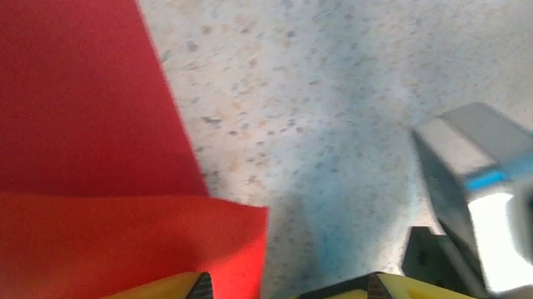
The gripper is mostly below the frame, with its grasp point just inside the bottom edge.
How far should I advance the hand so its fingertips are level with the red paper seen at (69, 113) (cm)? roughly 1.3 cm
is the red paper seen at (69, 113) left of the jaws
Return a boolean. true
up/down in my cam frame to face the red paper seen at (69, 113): up
